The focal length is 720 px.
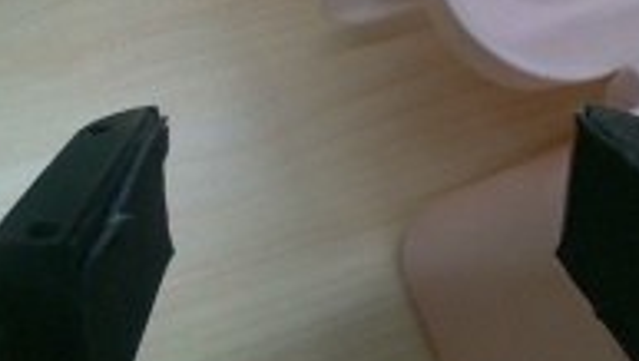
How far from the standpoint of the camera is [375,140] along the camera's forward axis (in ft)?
0.88

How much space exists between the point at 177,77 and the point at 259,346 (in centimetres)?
9.7

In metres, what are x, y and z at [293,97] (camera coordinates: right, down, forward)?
(-0.010, -0.031, 0.263)

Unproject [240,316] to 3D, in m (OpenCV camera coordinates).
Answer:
(-0.027, 0.045, 0.247)

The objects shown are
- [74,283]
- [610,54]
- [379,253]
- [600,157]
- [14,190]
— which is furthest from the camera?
[379,253]

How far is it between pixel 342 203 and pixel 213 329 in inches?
2.47

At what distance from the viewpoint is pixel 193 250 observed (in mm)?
247

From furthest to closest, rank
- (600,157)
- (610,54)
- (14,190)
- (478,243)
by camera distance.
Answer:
(14,190), (478,243), (610,54), (600,157)

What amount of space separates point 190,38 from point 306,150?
59mm

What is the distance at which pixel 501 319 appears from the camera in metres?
0.20

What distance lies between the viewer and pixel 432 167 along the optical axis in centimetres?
27.2

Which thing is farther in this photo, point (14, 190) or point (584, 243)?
point (14, 190)

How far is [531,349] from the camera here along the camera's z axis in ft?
0.63

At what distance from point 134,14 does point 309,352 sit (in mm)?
134

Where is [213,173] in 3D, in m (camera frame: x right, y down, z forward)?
(-0.037, -0.003, 0.252)

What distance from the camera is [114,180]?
0.08 m

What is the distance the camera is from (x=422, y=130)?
0.897ft

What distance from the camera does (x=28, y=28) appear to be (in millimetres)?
243

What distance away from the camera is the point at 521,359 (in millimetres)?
199

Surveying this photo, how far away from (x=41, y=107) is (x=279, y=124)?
0.08 m

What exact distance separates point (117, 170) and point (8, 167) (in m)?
0.17

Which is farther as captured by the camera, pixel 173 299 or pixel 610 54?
pixel 173 299
